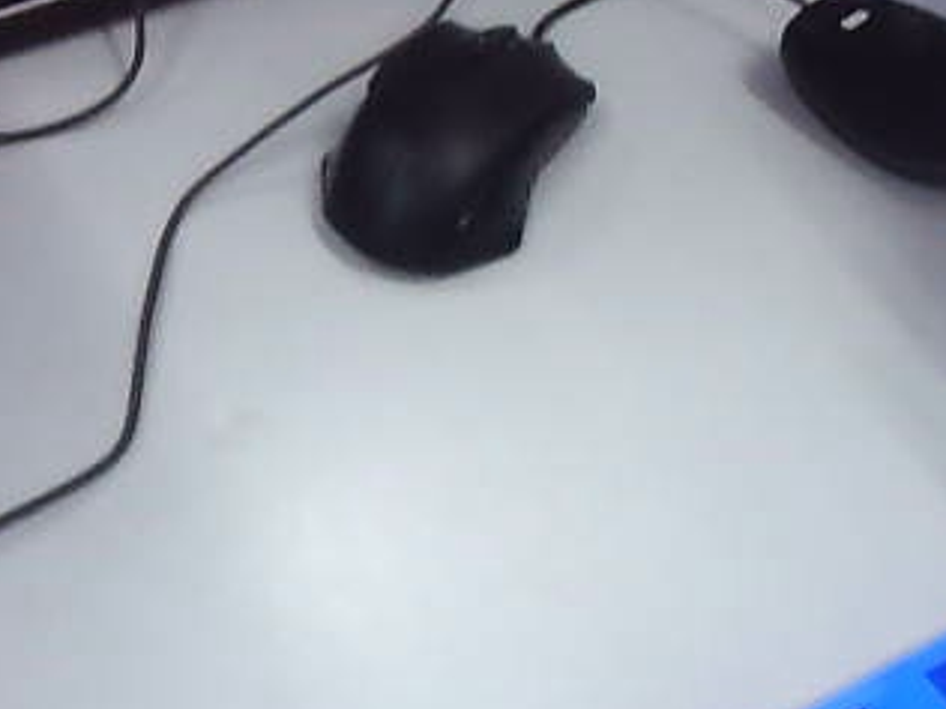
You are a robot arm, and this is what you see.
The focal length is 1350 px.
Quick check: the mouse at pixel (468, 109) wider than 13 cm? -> no
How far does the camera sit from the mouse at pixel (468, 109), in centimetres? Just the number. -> 41.8
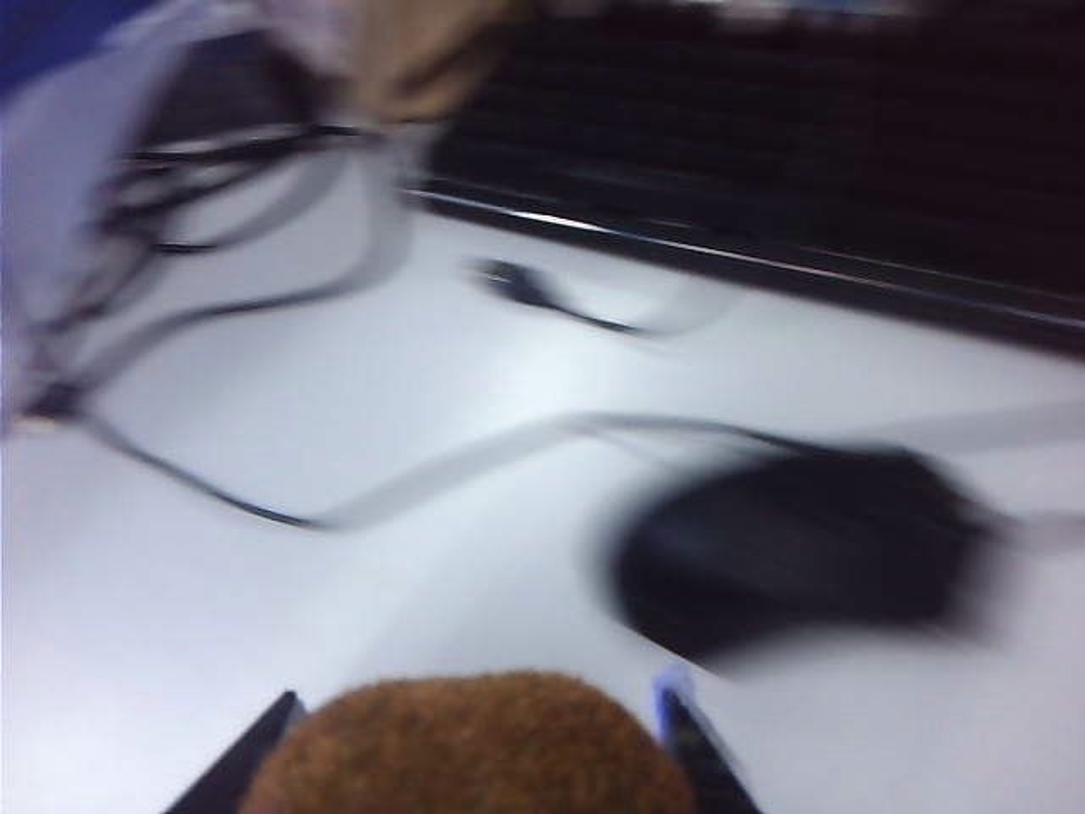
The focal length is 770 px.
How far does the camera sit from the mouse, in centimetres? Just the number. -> 22.0
